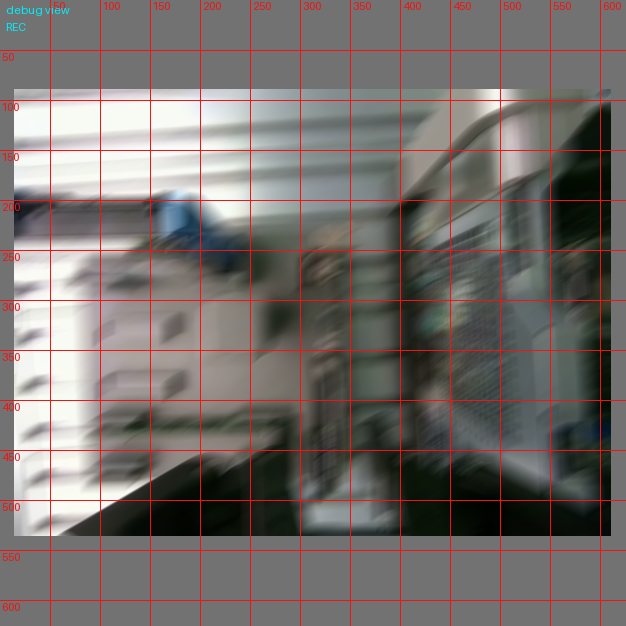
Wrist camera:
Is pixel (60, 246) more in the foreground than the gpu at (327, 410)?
yes
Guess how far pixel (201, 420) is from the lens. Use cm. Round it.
30
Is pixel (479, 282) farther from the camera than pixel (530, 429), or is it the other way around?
pixel (479, 282)
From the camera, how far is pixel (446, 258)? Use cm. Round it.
23
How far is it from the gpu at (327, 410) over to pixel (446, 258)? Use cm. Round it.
12
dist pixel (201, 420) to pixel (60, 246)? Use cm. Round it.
18
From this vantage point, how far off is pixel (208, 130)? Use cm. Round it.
31
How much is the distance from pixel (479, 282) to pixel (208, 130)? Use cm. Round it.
25
